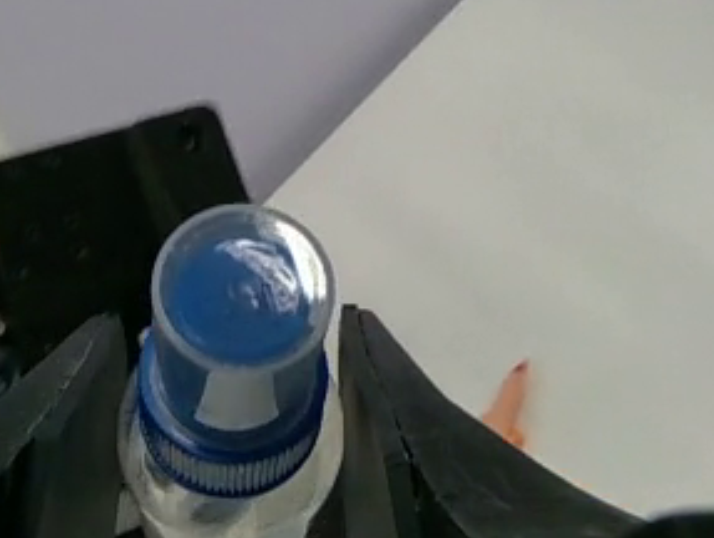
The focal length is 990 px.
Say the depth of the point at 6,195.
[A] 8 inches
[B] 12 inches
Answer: [A] 8 inches
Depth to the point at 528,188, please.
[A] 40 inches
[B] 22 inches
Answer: [B] 22 inches
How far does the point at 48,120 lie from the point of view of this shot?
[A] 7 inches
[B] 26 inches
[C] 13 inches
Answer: [B] 26 inches
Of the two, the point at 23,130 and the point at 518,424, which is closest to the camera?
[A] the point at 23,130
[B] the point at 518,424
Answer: [B] the point at 518,424
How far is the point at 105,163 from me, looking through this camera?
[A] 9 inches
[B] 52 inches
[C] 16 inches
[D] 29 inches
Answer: [A] 9 inches
